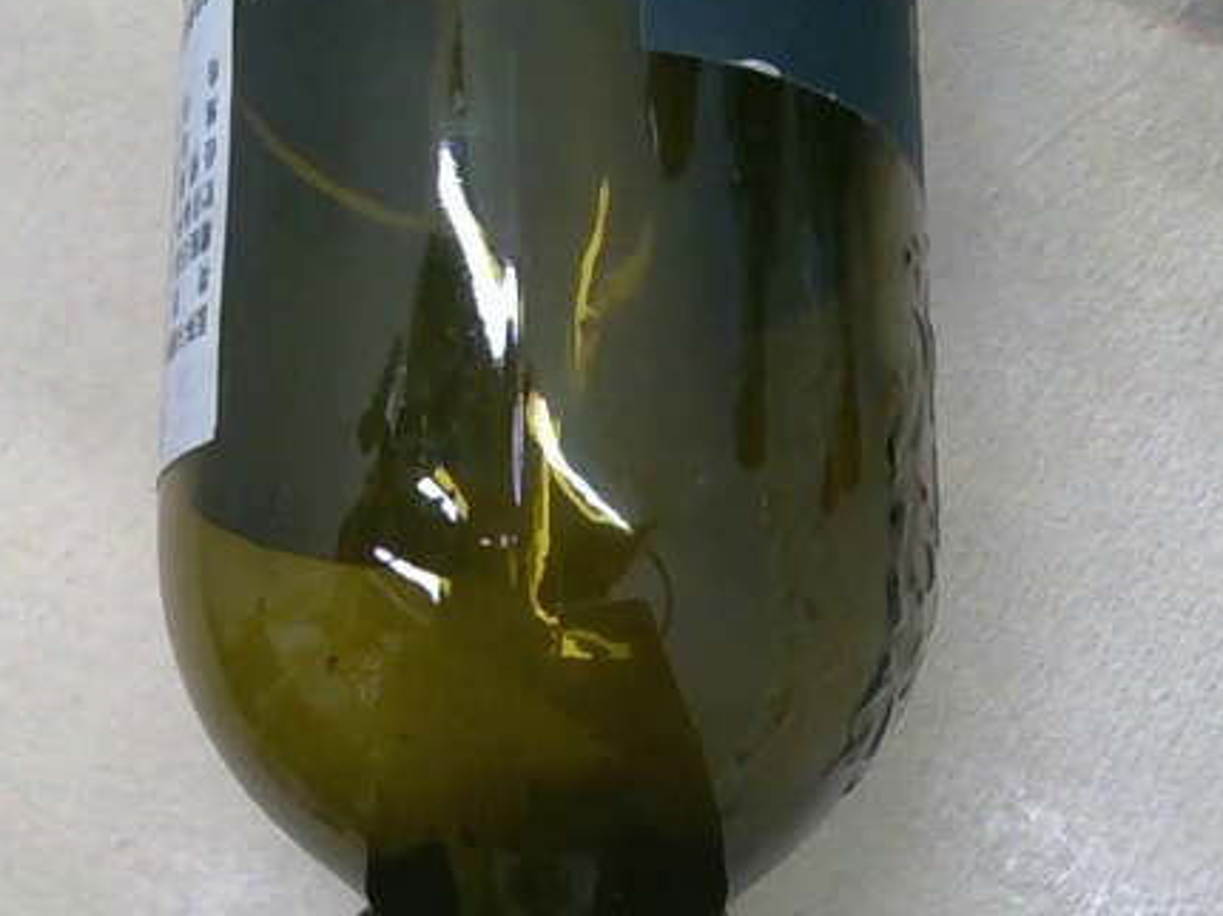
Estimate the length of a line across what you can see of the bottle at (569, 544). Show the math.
Real size ≈ 6.7 cm
Endpoints: (160, 544), (931, 544)
Size in the image = 931 - 160 = 771 px
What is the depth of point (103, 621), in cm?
18.3
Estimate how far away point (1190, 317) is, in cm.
15.7
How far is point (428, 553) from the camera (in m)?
0.09
